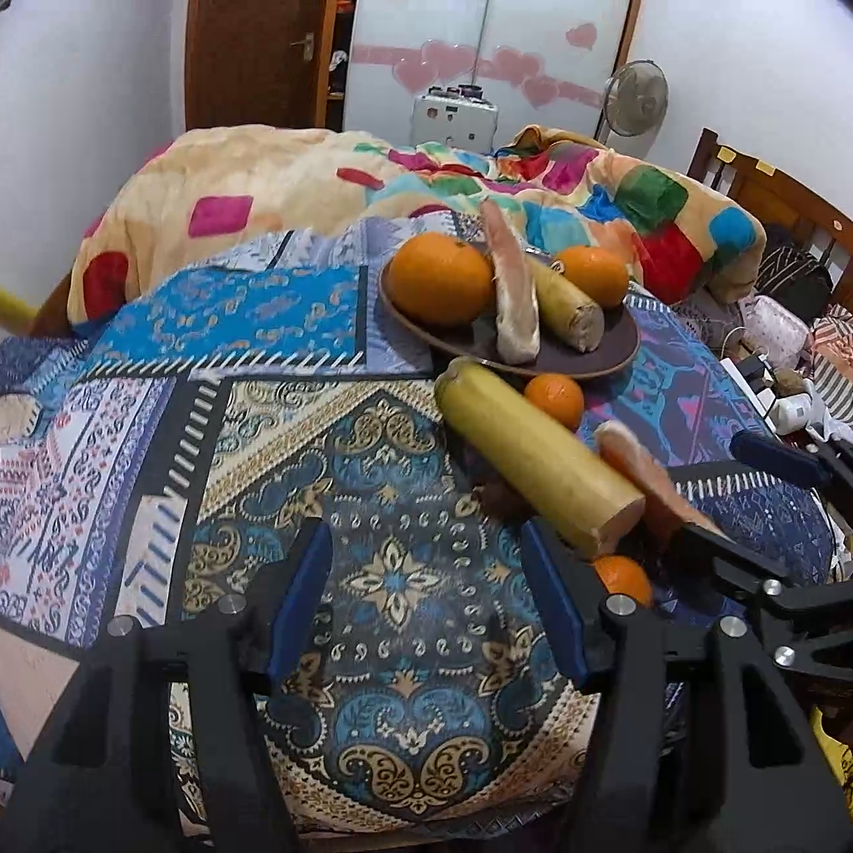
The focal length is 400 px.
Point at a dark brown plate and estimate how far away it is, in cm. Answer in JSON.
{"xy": [476, 338], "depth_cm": 25.3}
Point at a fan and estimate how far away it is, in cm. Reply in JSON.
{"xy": [640, 111], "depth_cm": 119.0}
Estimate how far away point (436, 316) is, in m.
0.238
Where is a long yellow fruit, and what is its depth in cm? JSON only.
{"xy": [588, 502], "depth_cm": 13.8}
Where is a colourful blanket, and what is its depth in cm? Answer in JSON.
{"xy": [224, 187], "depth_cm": 48.1}
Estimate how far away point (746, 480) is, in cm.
20.8
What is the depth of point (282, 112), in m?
1.806
